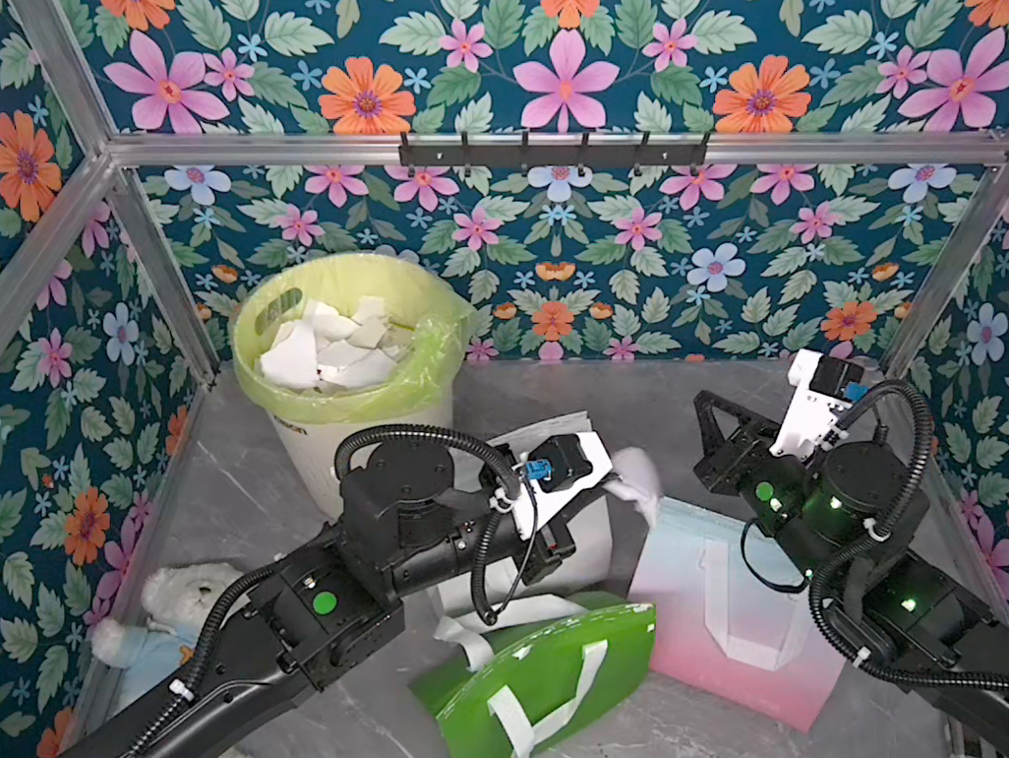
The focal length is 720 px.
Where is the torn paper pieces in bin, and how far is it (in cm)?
(361, 348), 90.7 cm
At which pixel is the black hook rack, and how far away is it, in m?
(518, 157), 0.938 m
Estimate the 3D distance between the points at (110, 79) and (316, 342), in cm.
41.9
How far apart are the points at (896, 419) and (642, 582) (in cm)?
64.8
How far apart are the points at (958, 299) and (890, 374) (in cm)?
17.8
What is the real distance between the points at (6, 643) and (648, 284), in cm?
97.5
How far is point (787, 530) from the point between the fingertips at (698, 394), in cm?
16.3
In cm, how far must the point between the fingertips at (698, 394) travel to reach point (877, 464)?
20.1
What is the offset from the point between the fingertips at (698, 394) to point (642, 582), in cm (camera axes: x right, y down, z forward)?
-3.2, 20.2, 11.8
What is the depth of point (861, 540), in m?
0.487
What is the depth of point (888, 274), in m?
1.136
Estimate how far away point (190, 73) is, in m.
0.884
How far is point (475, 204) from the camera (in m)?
1.034
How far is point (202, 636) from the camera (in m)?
0.449
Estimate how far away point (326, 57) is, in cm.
86.7
